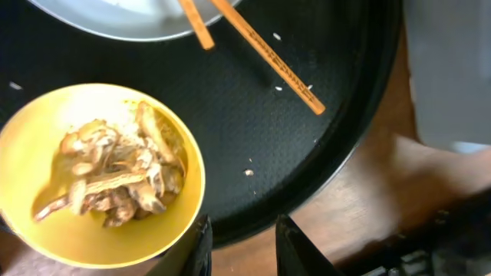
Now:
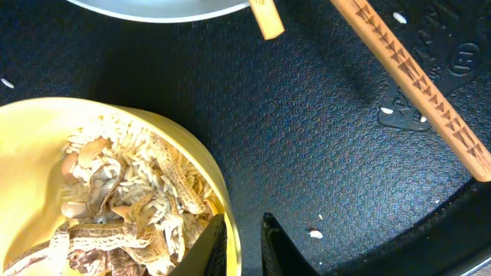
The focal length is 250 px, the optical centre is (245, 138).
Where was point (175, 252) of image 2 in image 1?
[157, 192]
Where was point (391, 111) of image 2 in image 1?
[281, 88]
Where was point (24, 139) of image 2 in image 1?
[48, 119]
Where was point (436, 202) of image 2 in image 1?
[314, 141]
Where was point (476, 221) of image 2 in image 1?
[334, 148]
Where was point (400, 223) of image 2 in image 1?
[297, 157]
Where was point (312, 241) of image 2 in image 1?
[248, 178]
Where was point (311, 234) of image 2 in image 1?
[246, 173]
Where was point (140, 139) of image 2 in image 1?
[126, 117]
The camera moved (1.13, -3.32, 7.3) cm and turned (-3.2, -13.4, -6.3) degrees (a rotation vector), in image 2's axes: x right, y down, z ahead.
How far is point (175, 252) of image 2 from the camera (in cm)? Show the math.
In image 1: (157, 192)
Lens distortion: small
Without the rotation = (157, 192) rotated by (3.2, 13.4, 6.3) degrees = (215, 169)
Shift in y = 169 - 252 = -83 px
Pixels from centre = 169 - 138 = 31 px
Depth = (focal length × move down - pixels from centre × move ahead) / shift = (250 × (-3.32) - 31 × 7.3) / (-83) = (-830 - 226.3) / (-83) = -1056.3 / (-83) = 12.7 cm
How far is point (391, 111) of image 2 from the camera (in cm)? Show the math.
In image 1: (281, 88)
Lens distortion: small
Without the rotation = (281, 88) rotated by (3.2, 13.4, 6.3) degrees = (351, 77)
Shift in x = 351 - 391 = -40 px
Pixels from centre = 351 - 245 = 106 px
Depth = (focal length × move right - pixels from centre × move ahead) / shift = (250 × 1.13 - 106 × 7.3) / (-40) = (282.5 - 773.8) / (-40) = -491.3 / (-40) = 12.3 cm
